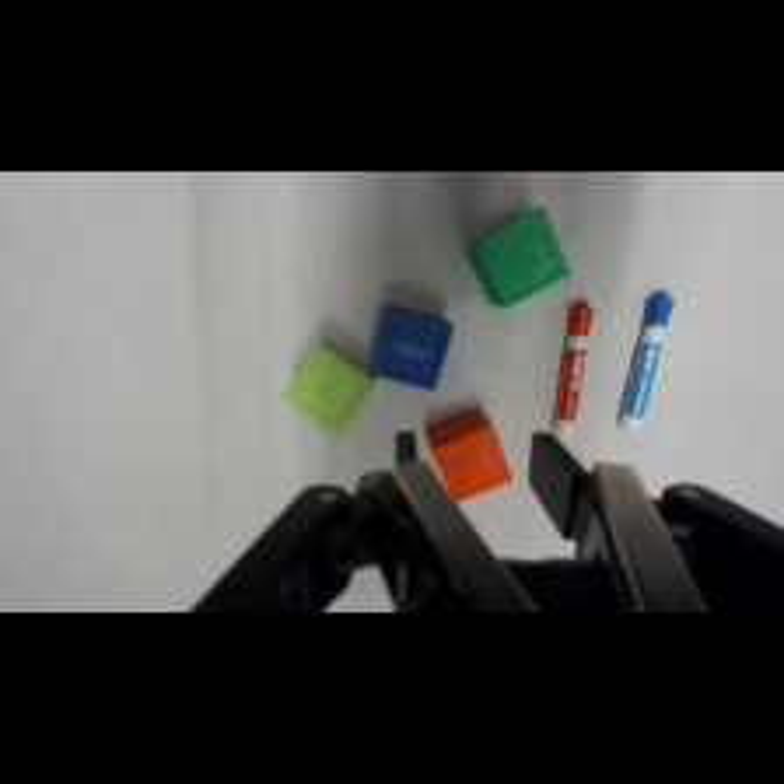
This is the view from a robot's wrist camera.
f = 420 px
Question: Would the blue-and-white marker seen at (659, 306) have to shift to the right or to the left to be centred horizontally in the shot? Format: JSON
Answer: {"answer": "left"}

Question: The green cube seen at (526, 257) is the destination. Which way should the blue-and-white marker seen at (659, 306) be pushed: left or right? Format: JSON
Answer: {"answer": "left"}

Question: in this photo, which way does the red-and-white marker seen at (582, 320) have to slide to end up at the blue cube seen at (411, 348): right or left? Format: JSON
Answer: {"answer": "left"}

Question: In the picture, would the orange cube seen at (467, 449) be moved right or left to get to the blue-and-white marker seen at (659, 306)? Format: JSON
Answer: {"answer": "right"}

Question: For moving the green cube seen at (526, 257) to the orange cube seen at (467, 449), state the direction in the image: up or down. Format: JSON
Answer: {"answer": "down"}

